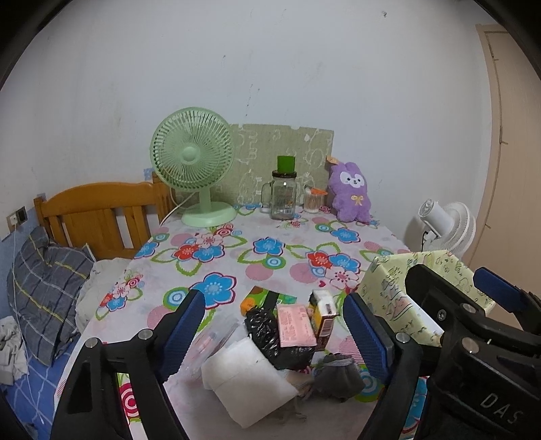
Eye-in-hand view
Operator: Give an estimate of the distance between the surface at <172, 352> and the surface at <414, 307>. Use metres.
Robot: My estimate is 0.226 m.
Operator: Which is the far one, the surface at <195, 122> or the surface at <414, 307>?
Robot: The surface at <195, 122> lies farther out.
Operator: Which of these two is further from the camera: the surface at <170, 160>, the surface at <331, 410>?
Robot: The surface at <170, 160> is farther.
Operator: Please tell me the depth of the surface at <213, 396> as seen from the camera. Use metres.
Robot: 0.179 m.
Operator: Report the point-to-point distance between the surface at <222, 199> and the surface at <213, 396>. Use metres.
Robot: The distance is about 0.638 m.
